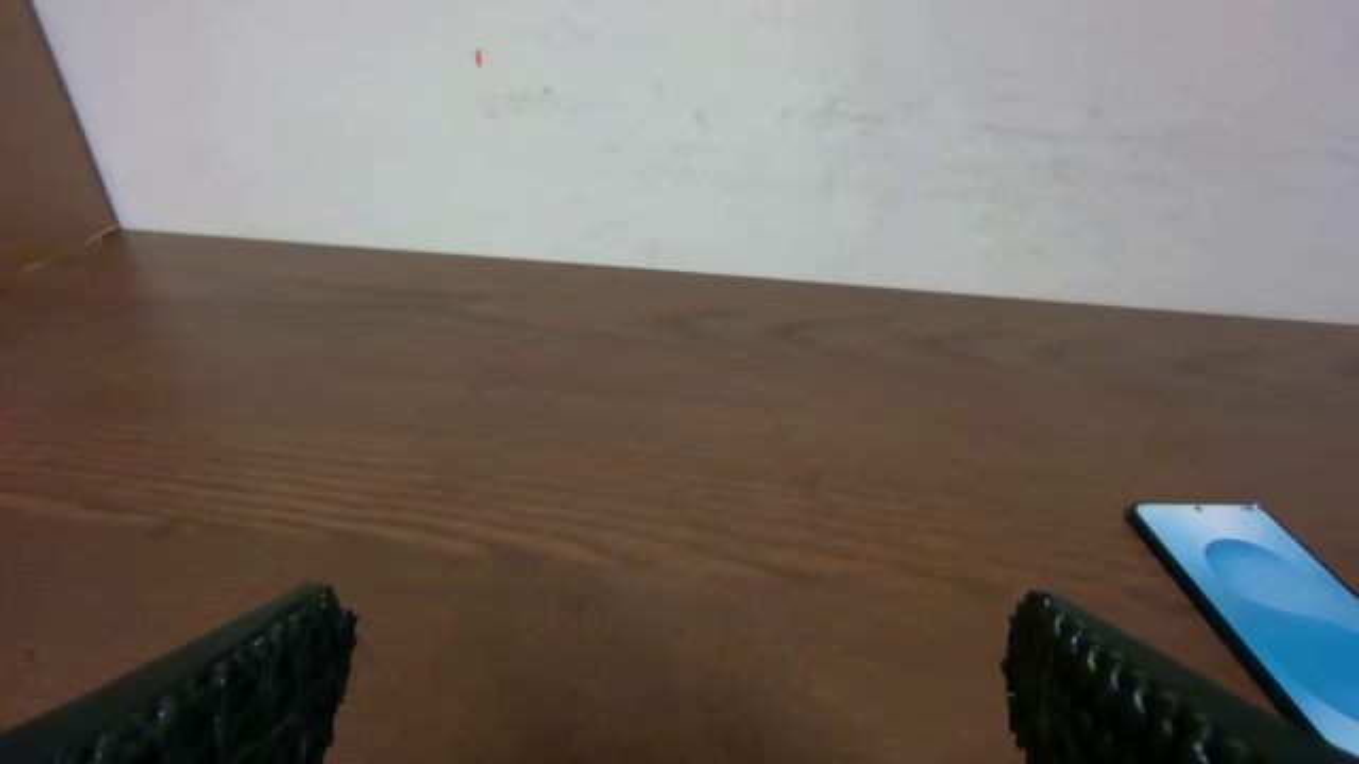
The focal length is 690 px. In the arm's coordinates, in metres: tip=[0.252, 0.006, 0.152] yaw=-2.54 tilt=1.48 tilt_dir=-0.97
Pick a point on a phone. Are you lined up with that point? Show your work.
Phone: at (1277, 603)
Where the gripper would land if lowered straight down: below the picture
Error right in the picture ≈ 0.281 m
Error up in the picture ≈ 0.151 m
Picture right, in the arm's axes = (cos(yaw), sin(yaw)) = (cos(-2.54), sin(-2.54)) = (-0.824, -0.566)
Picture up, in the arm's axes = (-sin(yaw), cos(yaw)) = (0.566, -0.824)
Move = error right × picture right + error up × picture up = 0.281 × (-0.824, -0.566) + 0.151 × (0.566, -0.824) = (-0.146, -0.283) m
Goal = tip + move = (0.252, 0.006) + (-0.146, -0.283) = (0.106, -0.277) m
Distance to move = √((-0.146)² + (-0.283)²) = 0.318 m
Lined up (within 0.02 m)? 0.318 ≥ 0.02, so no
